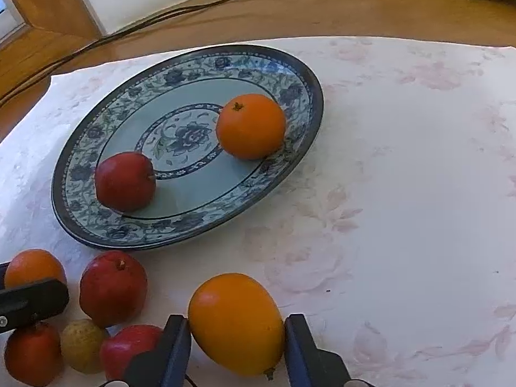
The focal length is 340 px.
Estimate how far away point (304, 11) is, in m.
0.302
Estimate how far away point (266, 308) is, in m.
0.112
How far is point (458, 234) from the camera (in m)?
0.127
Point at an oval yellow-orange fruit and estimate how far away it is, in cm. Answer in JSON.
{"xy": [236, 317], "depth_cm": 10.9}
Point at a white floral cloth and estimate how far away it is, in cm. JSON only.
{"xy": [461, 253], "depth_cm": 12.2}
